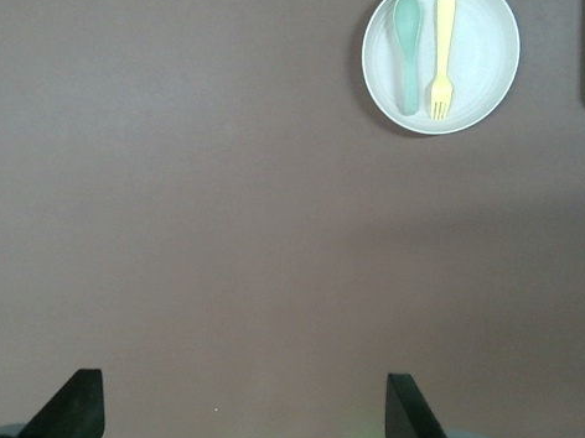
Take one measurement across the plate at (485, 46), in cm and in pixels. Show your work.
Physical span ≈ 19.9 cm
Edges: (362, 53), (518, 53)
Span in the image = 518 - 362 = 156 px
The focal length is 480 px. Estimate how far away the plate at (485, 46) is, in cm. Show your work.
Distance = focal length · physical span / span in the image = 480 · 19.9 / 156 = 61.2 cm
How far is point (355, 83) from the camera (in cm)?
64.1
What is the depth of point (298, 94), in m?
0.646
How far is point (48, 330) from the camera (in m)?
0.727
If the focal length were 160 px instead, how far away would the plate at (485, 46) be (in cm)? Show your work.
Distance = focal length · physical span / span in the image = 160 · 19.9 / 156 = 20.4 cm
